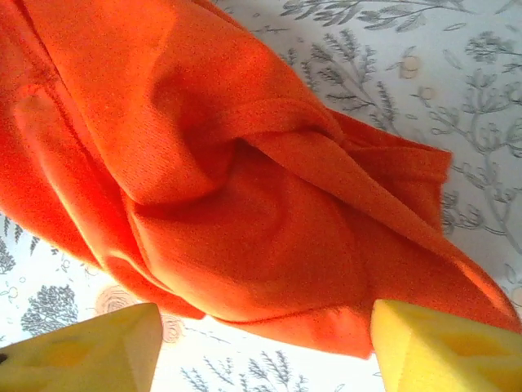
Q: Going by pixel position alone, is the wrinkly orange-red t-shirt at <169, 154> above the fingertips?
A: yes
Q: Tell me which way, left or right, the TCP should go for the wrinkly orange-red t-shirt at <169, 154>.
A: left
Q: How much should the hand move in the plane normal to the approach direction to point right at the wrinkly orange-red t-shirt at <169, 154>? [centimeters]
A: left: 3.8 centimeters / up: 3.3 centimeters
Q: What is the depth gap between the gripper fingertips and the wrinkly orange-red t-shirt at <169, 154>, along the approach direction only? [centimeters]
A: about 5.2 centimeters
